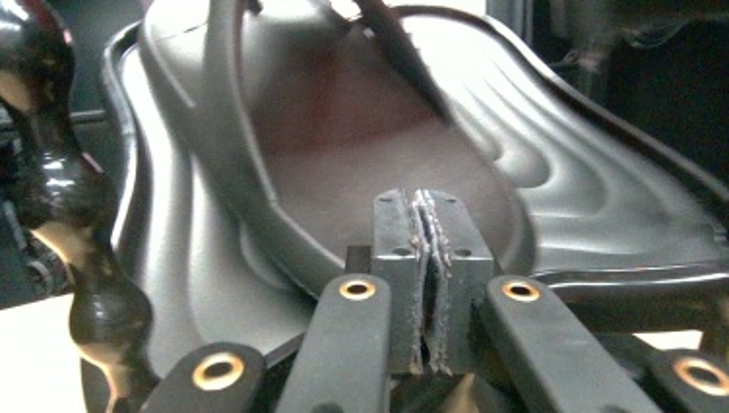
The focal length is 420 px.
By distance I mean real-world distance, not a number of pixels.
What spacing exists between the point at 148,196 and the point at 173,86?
5.0 cm

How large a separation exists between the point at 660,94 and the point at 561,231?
4.452 feet

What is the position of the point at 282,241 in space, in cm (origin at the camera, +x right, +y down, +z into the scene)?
(-2.6, 1.1, 13.6)

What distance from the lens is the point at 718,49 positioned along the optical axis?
108.9cm

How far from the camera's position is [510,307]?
2.66 inches

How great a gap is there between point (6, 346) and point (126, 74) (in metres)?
0.27

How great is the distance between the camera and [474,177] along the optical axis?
0.16 metres

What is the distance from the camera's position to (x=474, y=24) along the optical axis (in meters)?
0.33

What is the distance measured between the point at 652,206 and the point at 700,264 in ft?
0.18

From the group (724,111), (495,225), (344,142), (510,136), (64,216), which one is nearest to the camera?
(64,216)

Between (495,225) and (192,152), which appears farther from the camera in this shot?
(192,152)

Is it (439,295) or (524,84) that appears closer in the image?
(439,295)

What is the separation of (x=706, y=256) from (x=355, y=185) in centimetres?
15.9

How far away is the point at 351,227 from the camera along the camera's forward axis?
0.450 ft

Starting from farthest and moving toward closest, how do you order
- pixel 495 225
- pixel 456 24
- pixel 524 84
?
pixel 456 24, pixel 524 84, pixel 495 225

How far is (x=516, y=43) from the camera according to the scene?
12.04 inches

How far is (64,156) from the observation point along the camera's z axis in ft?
0.26

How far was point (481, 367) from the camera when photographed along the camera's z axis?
78mm

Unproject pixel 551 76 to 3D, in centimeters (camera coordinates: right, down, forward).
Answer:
(12.6, -8.7, 27.8)

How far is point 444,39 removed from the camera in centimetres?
31.3

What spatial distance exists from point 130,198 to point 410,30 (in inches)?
9.20

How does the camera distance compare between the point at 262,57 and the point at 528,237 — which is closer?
the point at 528,237

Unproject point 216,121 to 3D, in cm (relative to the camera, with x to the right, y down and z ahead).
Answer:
(-5.7, -3.3, 16.2)
